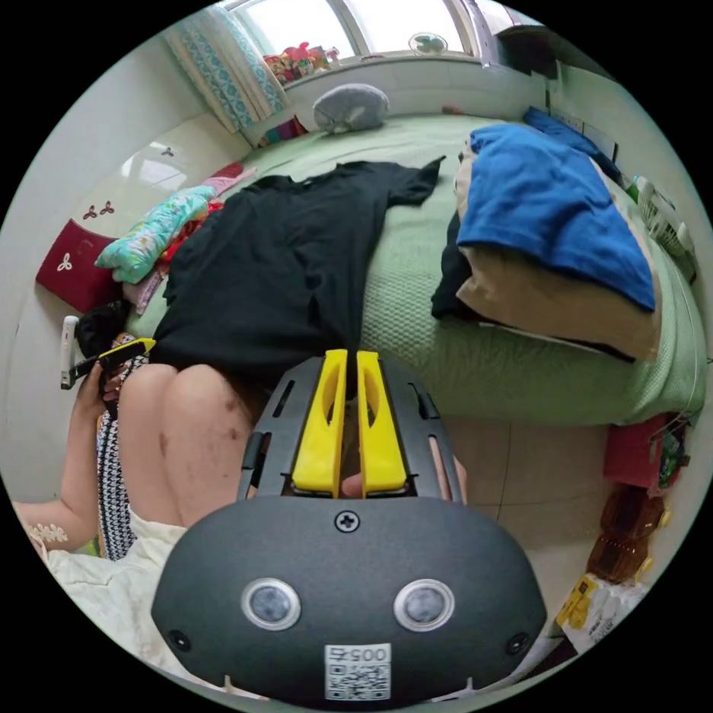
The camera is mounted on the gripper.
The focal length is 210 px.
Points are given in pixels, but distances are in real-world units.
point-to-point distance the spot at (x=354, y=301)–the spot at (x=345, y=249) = 12 centimeters
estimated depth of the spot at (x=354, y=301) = 29 centimeters
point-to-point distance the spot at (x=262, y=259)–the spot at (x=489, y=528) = 50 centimeters
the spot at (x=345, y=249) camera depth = 34 centimeters
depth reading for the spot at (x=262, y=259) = 40 centimeters
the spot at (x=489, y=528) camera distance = 4 centimeters
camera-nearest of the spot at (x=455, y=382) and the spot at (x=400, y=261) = The spot at (x=455, y=382)
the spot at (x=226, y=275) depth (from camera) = 39 centimeters
